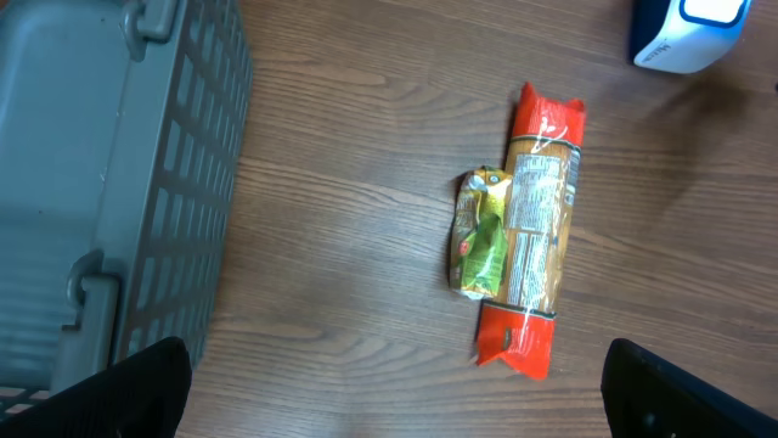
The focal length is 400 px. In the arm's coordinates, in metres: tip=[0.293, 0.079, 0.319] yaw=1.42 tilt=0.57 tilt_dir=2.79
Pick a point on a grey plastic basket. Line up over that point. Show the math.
Grey plastic basket: at (134, 111)
Where the gripper would land: (350, 281)
Error right in the image ≈ -0.108 m
Error up in the image ≈ 0.091 m
Image right, in the arm's axes = (cos(yaw), sin(yaw)) = (cos(1.42), sin(1.42)) = (0.150, 0.989)
Image up, in the arm's axes = (-sin(yaw), cos(yaw)) = (-0.989, 0.150)
Move = error right * image right + error up * image up = -0.108 * (0.150, 0.989) + 0.091 * (-0.989, 0.150) = (-0.106, -0.093) m
Goal = tip + move = (0.293, 0.079) + (-0.106, -0.093) = (0.187, -0.014) m
Length of the move = sqrt((-0.106)^2 + (-0.093)^2) = 0.141 m
Lined up to begin with (within 0.02 m)? 0.141 >= 0.02, so no
